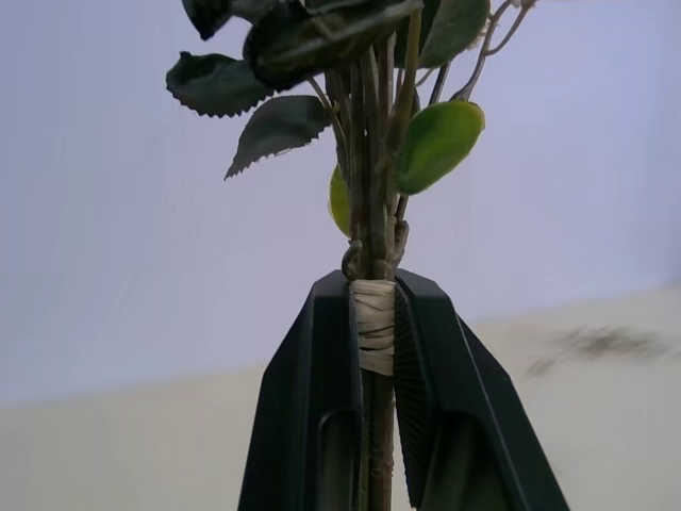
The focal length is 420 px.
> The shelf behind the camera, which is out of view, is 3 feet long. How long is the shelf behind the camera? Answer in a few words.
3 feet long
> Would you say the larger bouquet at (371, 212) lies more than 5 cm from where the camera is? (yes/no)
Yes
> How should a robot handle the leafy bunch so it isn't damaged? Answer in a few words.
Grip the tied stems gently
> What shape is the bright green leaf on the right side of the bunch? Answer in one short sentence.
It is a smooth, rounded oval.
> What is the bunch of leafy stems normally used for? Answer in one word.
Decoration
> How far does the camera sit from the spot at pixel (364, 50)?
About 8.3 cm
